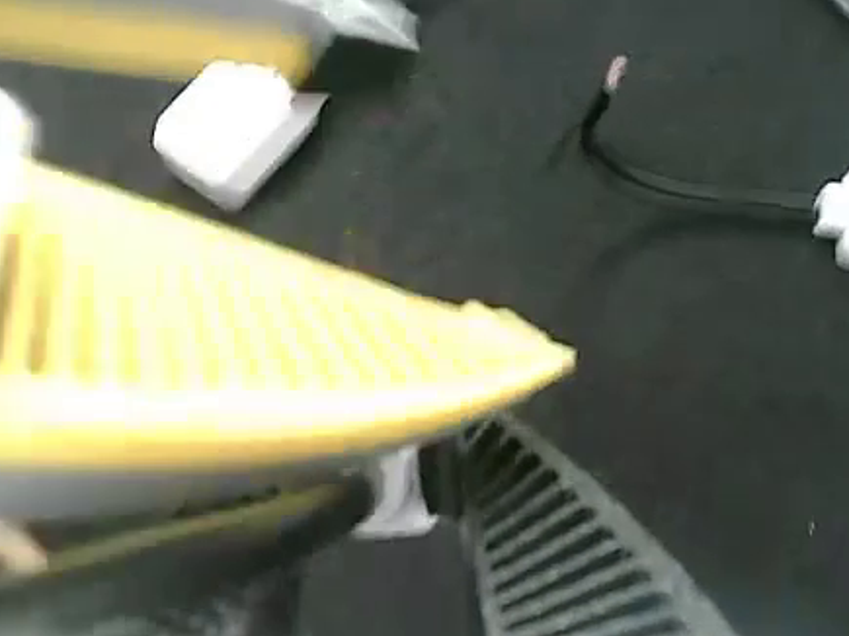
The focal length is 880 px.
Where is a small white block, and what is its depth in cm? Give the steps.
Position in the image: (233, 131)
Edge pixels: (193, 80), (282, 165)
Span in the image = √((282 − 193)² + (165 − 80)²) = 123 px
True span ≈ 3.5 cm
Depth = focal length × true span / span in the image = 880 × 3.5 / 123 = 25.0 cm
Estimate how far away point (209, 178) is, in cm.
25.5
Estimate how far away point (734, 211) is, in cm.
26.6
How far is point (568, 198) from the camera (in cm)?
26.7
